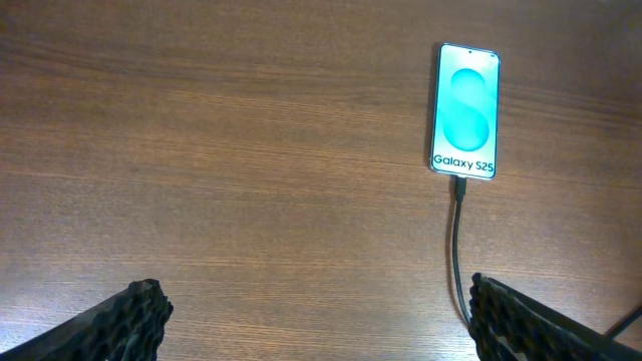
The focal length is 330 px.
the phone @ x=466, y=94 - width = 6.8cm
